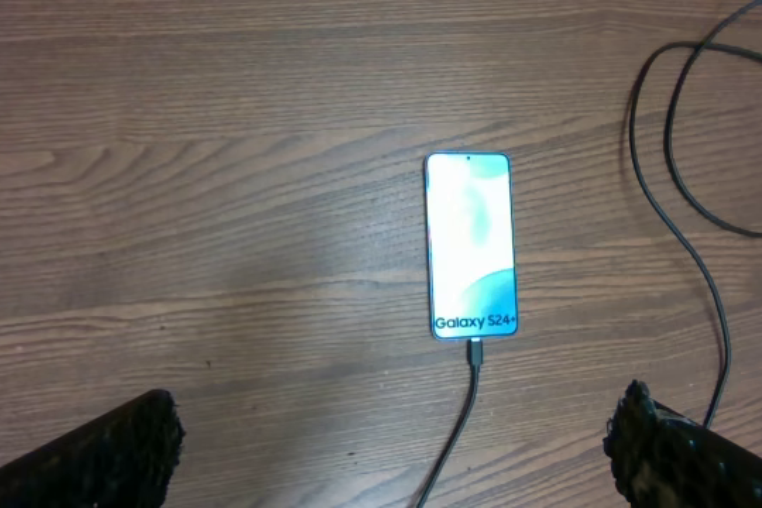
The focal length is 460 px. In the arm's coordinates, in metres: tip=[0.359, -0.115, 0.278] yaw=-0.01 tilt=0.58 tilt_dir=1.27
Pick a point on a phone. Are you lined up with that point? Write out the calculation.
Phone: pixel (466, 177)
Where the gripper would land: (337, 326)
Gap right in the image ≈ 0.108 m
Gap up in the image ≈ 0.129 m
Image right, in the arm's axes = (cos(yaw), sin(yaw)) = (cos(-0.01), sin(-0.01)) = (1.000, -0.010)
Image up, in the arm's axes = (-sin(yaw), cos(yaw)) = (0.010, 1.000)
Move = gap right × image right + gap up × image up = 0.108 × (1.000, -0.010) + 0.129 × (0.010, 1.000) = (0.109, 0.128) m
Goal = tip + move = (0.359, -0.115) + (0.109, 0.128) = (0.468, 0.013) m
Distance to move = √(0.109² + 0.128²) = 0.168 m
Lined up (within 0.02 m)? 0.168 ≥ 0.02, so no
